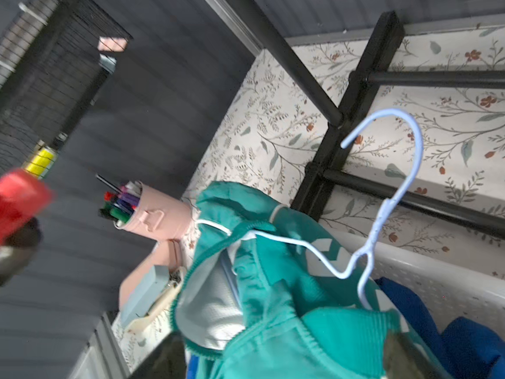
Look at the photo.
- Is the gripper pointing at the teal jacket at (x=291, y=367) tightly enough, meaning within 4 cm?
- no
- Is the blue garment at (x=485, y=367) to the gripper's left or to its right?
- right
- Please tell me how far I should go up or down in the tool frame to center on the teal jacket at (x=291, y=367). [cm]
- 8.3 cm down
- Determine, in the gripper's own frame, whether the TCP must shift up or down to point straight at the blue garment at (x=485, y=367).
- down
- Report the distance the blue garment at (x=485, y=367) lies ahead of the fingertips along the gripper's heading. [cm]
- 5.3 cm
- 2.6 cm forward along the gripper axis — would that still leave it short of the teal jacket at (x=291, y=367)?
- yes
